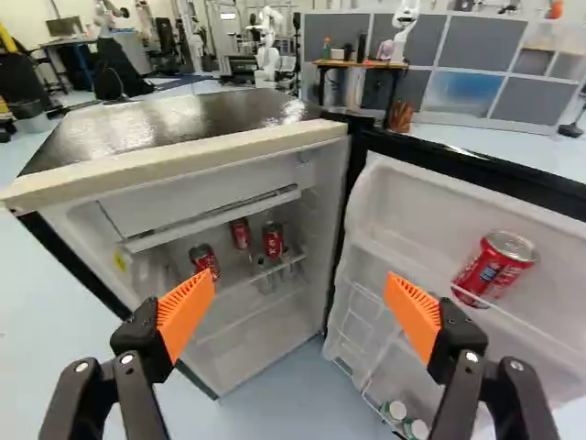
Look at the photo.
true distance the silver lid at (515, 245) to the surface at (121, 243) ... 56.6 centimeters.
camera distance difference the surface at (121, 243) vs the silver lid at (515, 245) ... 10.2 centimeters.
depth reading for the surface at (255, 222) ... 75.4 centimeters.
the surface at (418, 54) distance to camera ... 262.9 centimeters.
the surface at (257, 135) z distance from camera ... 31.7 centimeters.
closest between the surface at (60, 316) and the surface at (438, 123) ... The surface at (60, 316).
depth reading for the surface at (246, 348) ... 80.9 centimeters.
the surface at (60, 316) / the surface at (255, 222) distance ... 98.1 centimeters.
